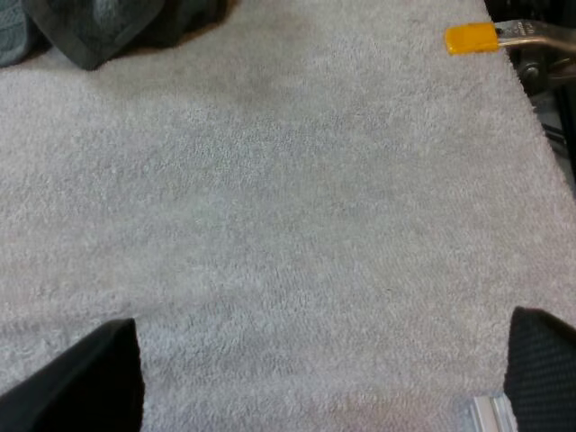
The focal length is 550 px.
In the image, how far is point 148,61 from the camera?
397 millimetres

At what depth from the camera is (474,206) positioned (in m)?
0.291

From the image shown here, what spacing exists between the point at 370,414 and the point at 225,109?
0.212 m

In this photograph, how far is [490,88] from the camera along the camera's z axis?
13.10 inches

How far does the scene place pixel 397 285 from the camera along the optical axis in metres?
0.273

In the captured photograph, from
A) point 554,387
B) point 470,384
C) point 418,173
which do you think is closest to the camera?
point 554,387

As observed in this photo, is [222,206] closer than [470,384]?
No

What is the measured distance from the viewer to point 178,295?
286mm

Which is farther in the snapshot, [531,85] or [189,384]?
[531,85]

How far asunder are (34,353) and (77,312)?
2.7cm

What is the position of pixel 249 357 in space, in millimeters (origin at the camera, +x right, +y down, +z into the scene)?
(-22, 64, 263)

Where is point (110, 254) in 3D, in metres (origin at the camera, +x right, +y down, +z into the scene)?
(-0.101, 0.016, 0.300)

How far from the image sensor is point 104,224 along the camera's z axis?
0.319 meters

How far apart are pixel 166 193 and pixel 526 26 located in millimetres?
252

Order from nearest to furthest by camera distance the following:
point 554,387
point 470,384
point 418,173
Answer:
point 554,387 → point 470,384 → point 418,173

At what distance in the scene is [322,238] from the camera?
0.963 feet

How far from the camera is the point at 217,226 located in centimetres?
30.8

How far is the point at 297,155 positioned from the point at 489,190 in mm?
110

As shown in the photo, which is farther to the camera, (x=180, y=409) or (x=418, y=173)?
(x=418, y=173)

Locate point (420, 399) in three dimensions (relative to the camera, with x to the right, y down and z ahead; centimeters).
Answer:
(5.5, 7.7, 24.2)

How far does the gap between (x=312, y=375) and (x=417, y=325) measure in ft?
0.180

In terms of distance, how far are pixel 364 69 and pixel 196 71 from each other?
0.383 feet

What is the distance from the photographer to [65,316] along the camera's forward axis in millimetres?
286
